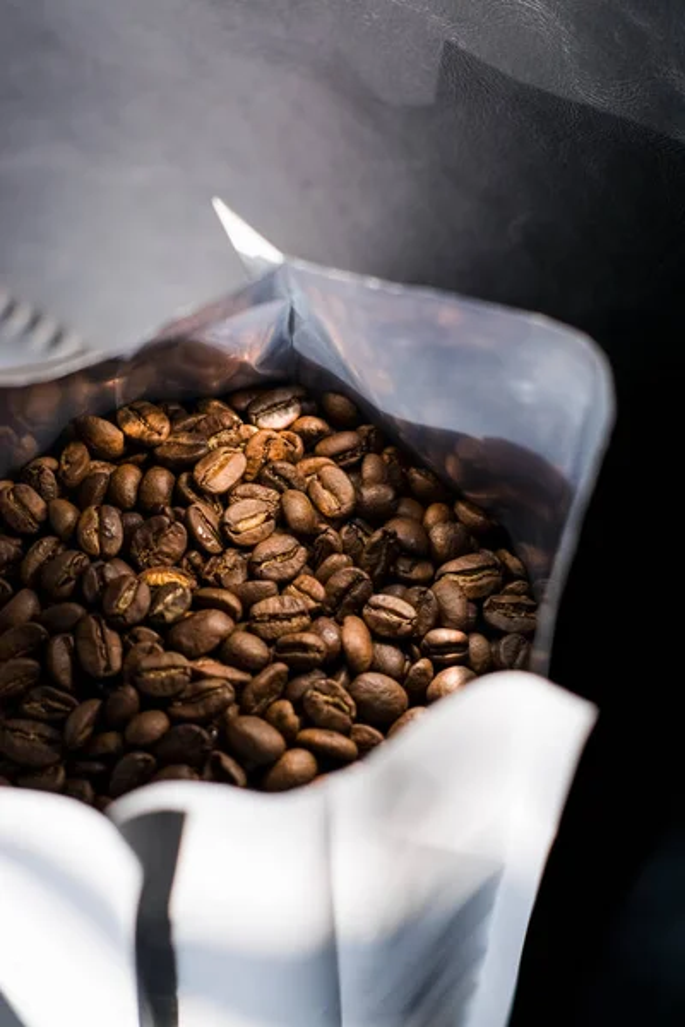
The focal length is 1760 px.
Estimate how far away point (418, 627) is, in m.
0.300
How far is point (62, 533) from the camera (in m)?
0.307
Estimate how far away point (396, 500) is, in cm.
32.1
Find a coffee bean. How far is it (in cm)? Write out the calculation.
Position in the image: (201, 632)
Opposite edges: (170, 644), (232, 618)
Size in the image = √((232 − 170)² + (644 − 618)²) = 67 px
Actual size ≈ 1.1 cm
Depth = focal length × actual size / size in the image = 1760 × 1.1 / 67 = 28.9 cm
